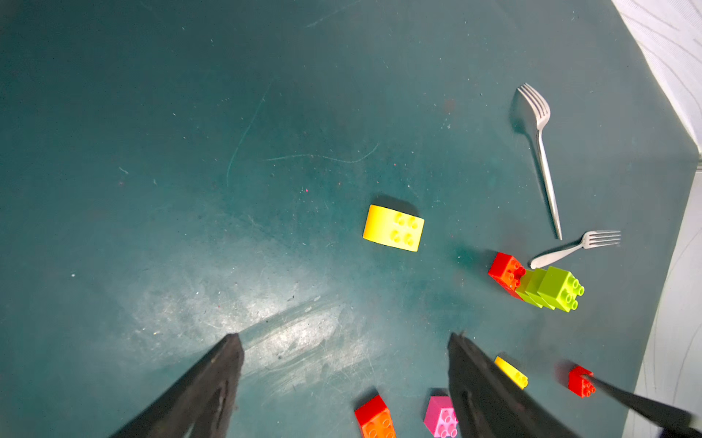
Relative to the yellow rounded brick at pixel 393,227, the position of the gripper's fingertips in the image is lower.
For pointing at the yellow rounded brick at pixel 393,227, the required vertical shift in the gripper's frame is down.
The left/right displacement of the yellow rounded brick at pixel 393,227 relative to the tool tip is 4.4 centimetres to the right.
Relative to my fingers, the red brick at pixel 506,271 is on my right.
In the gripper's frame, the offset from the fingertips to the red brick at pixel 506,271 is 19.7 centimetres to the right, 11.1 centimetres down and 17.7 centimetres forward.
